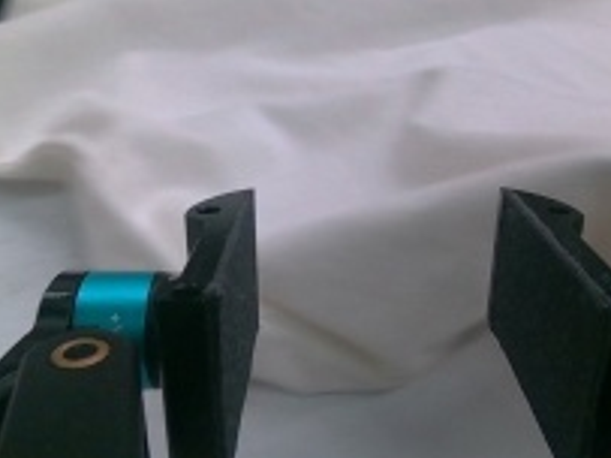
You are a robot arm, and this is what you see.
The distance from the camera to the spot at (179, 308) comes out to 77 millimeters.
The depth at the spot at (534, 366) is 93 millimeters.
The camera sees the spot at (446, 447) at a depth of 154 millimeters.
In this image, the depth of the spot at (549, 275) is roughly 89 millimeters.
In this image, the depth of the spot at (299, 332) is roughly 156 millimeters.
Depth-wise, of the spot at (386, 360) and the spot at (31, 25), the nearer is the spot at (386, 360).
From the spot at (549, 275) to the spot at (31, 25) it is 184 millimeters.
